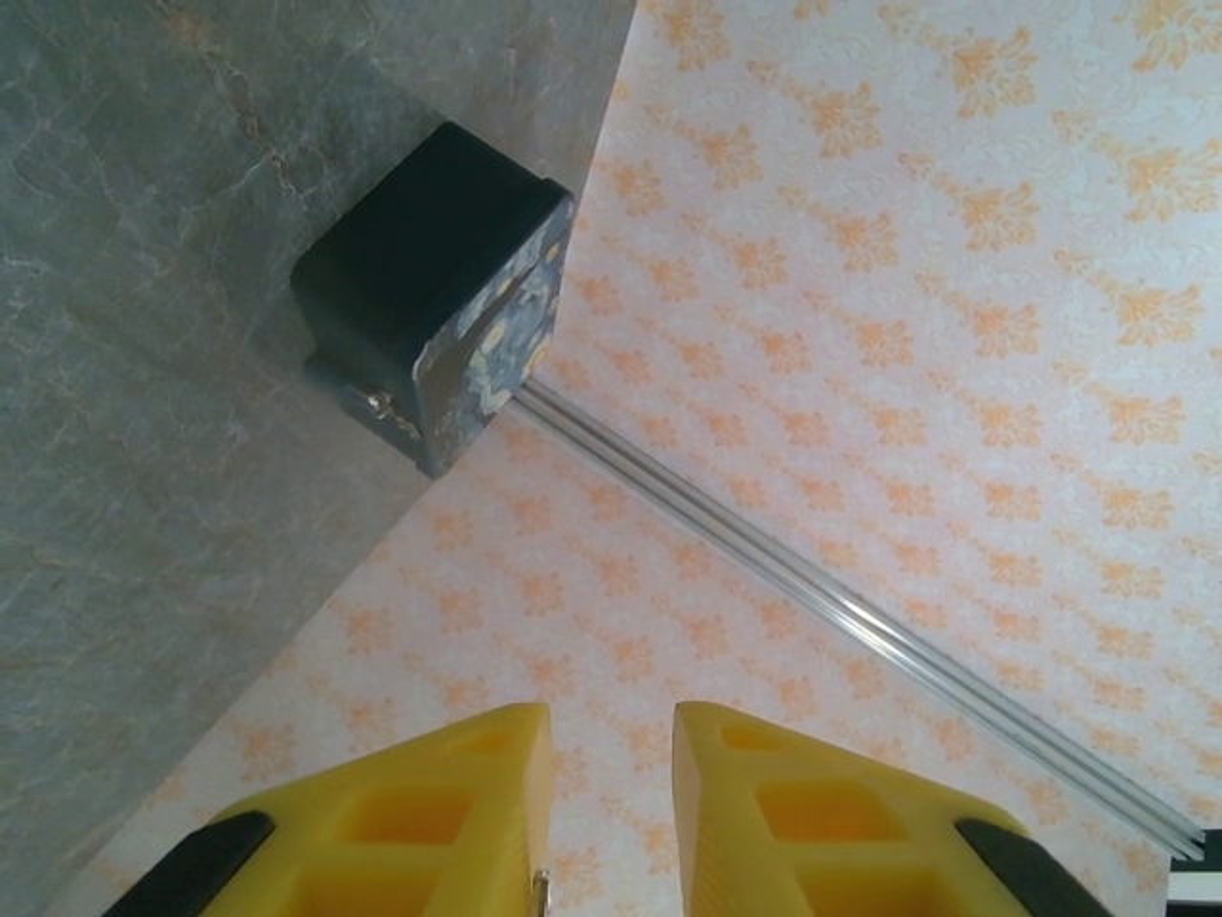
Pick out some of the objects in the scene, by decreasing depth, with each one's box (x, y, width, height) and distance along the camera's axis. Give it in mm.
1. silver metal rail: [516, 380, 689, 480], 901 mm
2. dark green box: [292, 122, 283, 356], 339 mm

